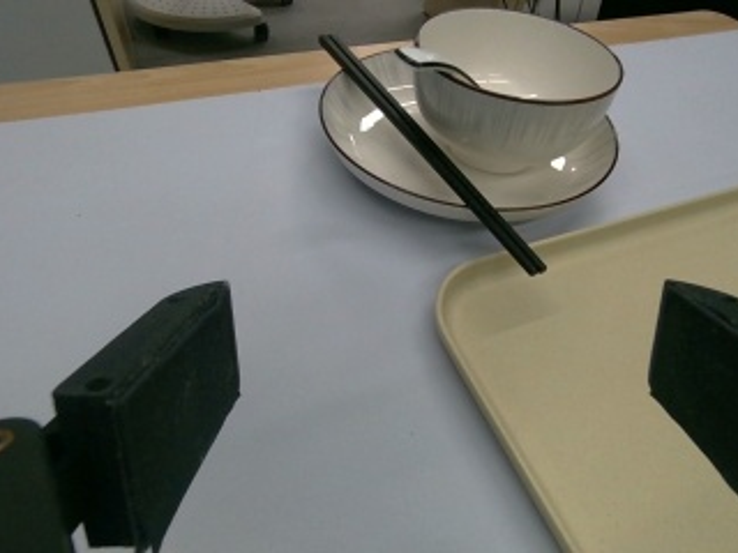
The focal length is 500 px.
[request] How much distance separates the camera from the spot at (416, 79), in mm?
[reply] 266
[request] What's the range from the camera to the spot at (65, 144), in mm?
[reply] 311
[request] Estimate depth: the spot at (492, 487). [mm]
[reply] 183
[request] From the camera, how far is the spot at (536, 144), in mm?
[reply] 252
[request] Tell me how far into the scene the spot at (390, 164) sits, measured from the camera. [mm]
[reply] 301
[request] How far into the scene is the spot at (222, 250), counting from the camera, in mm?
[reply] 259
